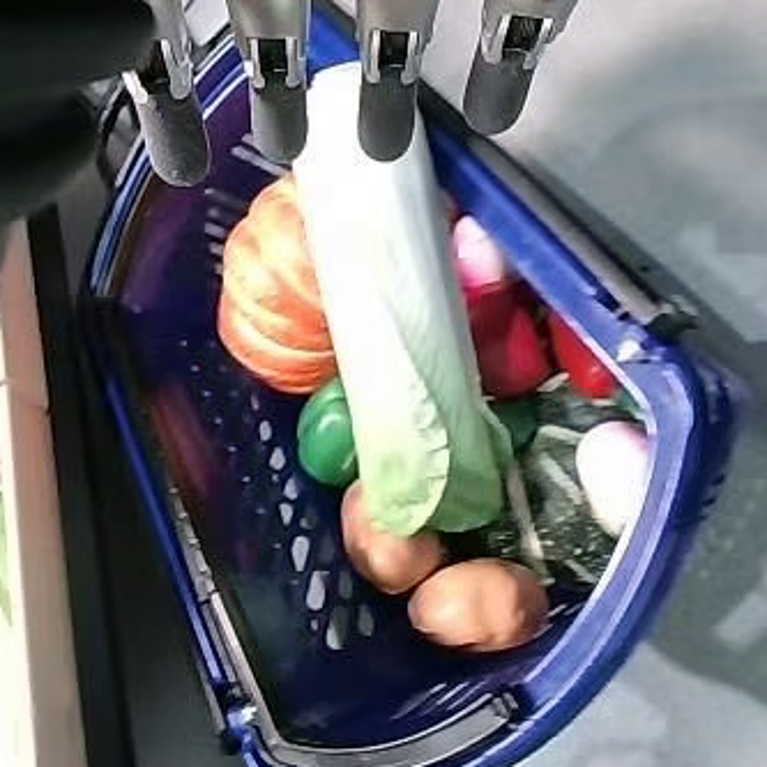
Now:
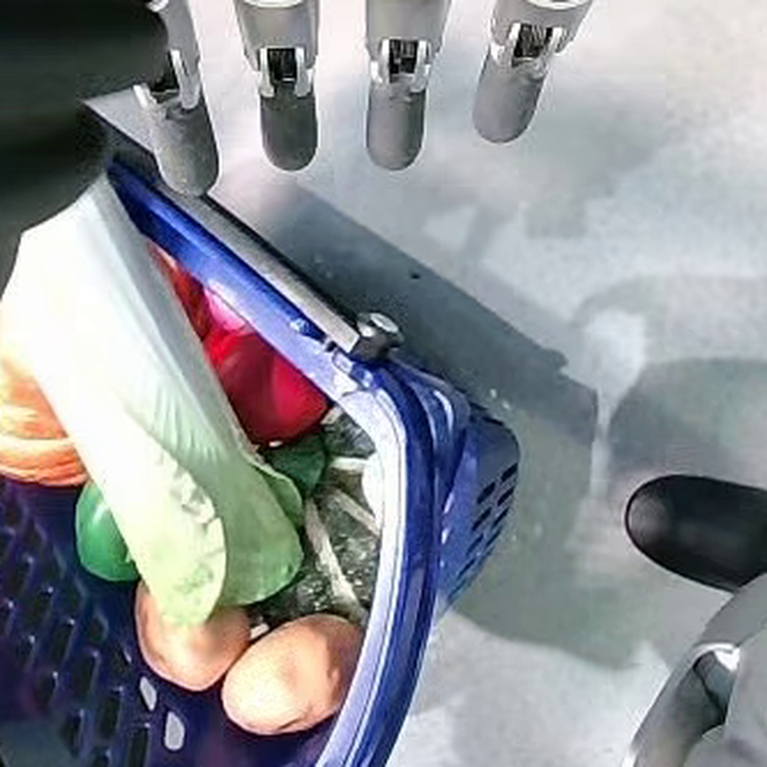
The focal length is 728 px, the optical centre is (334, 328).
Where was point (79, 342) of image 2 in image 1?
[371, 267]
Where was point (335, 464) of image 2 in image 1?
[545, 430]
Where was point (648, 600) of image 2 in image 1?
out of view
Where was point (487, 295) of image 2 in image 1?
[725, 302]
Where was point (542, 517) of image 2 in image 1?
[736, 533]
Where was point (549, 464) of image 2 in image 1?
[755, 482]
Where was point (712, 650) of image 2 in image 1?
out of view
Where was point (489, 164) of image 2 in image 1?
[758, 169]
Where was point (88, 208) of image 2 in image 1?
[409, 152]
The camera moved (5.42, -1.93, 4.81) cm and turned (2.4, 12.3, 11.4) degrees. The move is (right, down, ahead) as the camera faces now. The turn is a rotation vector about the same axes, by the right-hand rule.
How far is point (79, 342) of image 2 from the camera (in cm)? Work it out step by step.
Same point in image 1: (371, 267)
Lens distortion: small
Without the rotation = (371, 267) rotated by (-2.4, -12.3, -11.4) degrees = (205, 306)
Parallax in x = 205 - 79 = 126 px
Pixels from centre = 205 - 334 = -129 px
Depth = (focal length * move right - pixels from centre * move ahead) / parallax = (728 * 5.42 - (-129) * 4.81) / 126 = (3945.76 - (-620.49)) / 126 = 4566.25 / 126 = 36.2 cm
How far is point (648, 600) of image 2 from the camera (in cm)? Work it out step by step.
Same point in image 1: out of view, so can't triangulate
Depth ≈ 58.7 cm
